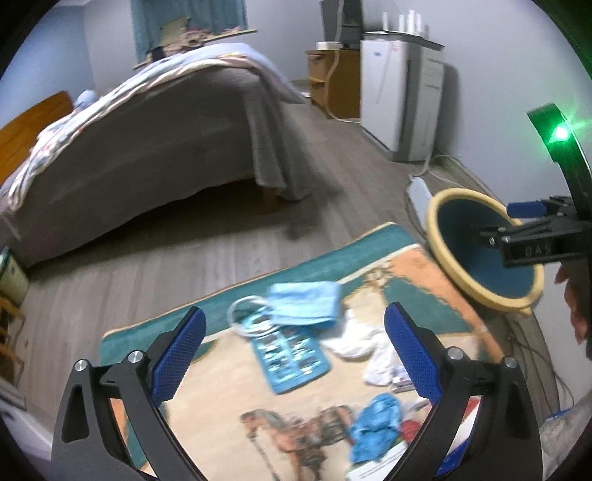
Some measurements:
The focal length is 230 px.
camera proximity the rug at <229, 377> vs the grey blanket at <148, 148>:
rug
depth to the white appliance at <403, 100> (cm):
70.8
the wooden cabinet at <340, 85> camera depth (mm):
1165
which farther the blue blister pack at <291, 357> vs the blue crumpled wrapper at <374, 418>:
blue blister pack
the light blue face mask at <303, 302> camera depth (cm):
23.8
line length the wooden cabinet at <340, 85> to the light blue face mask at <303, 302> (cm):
143.7
